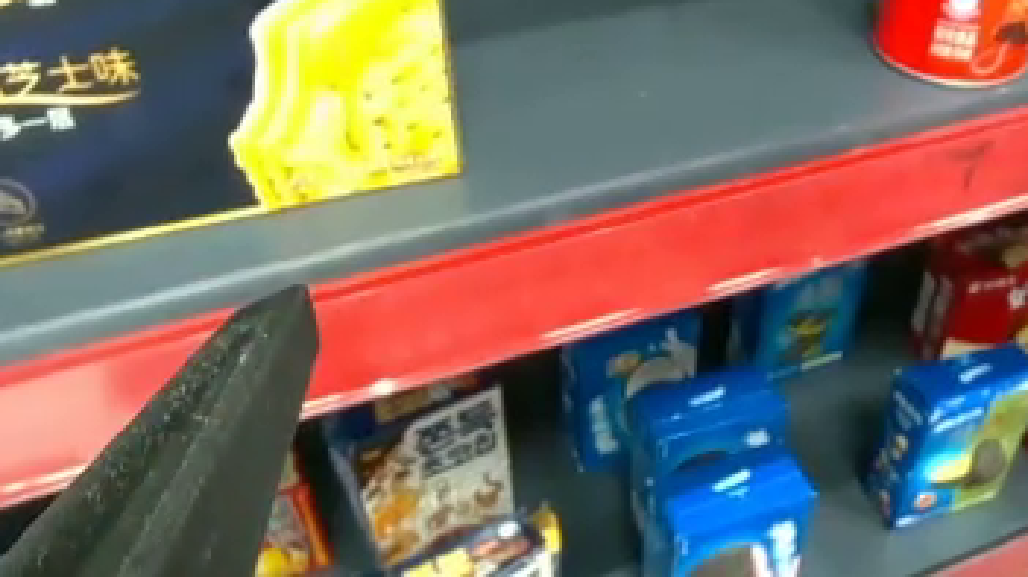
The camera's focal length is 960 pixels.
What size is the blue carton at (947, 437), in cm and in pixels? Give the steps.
Actual size ≈ 14.3 cm
Endpoints: (910, 524), (985, 349)
Size in pixels = √((985 − 910)² + (524 − 349)²) = 190 px
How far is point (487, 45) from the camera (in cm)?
39.8
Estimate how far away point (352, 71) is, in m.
0.292
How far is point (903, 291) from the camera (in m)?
0.891
